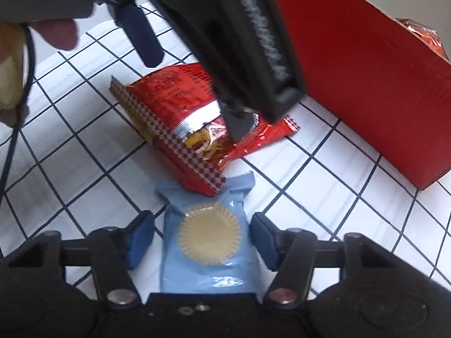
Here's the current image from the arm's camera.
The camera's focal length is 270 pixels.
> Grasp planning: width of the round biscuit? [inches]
roughly 1.2 inches
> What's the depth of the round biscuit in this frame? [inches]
roughly 5.0 inches
